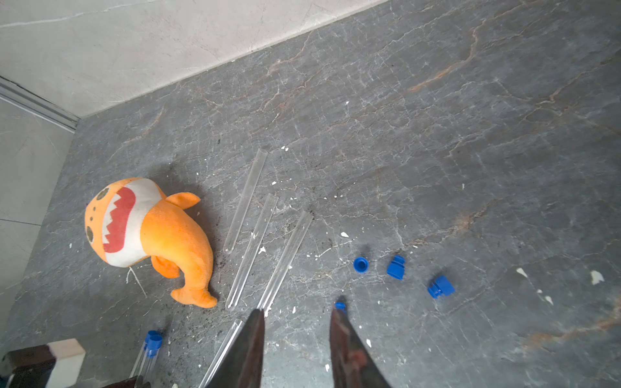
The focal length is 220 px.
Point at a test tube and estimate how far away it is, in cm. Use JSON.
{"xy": [305, 219], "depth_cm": 27.4}
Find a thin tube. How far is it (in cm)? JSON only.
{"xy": [262, 154], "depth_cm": 33.5}
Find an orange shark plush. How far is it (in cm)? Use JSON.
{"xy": [139, 224], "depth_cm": 28.1}
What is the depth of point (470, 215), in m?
0.22
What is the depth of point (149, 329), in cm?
32.0
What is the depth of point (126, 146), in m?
0.48
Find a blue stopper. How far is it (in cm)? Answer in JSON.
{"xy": [395, 270], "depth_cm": 21.8}
